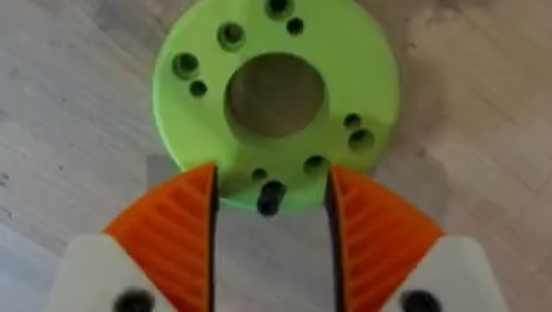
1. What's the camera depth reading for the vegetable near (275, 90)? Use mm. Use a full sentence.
The vegetable near (275, 90) appears at a camera distance of 206 mm.
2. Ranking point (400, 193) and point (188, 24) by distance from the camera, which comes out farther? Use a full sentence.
As for point (400, 193) and point (188, 24), the farther away is point (400, 193).
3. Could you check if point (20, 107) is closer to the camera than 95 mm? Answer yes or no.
No.
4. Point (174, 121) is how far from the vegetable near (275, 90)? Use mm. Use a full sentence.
distance from the vegetable near (275, 90) to point (174, 121) is roughly 41 mm
